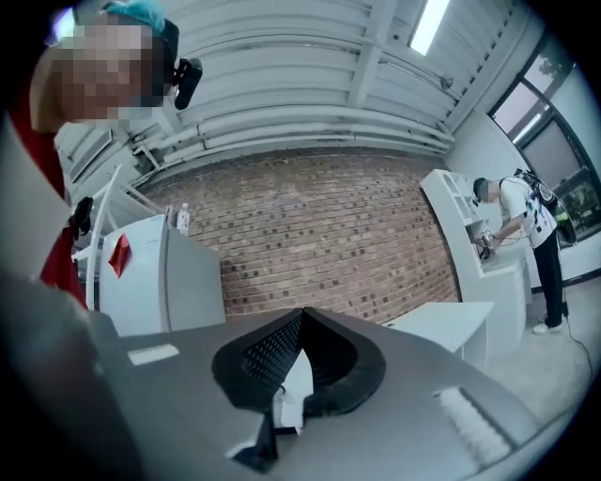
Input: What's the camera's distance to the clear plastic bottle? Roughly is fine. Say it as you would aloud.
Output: sixty-three centimetres
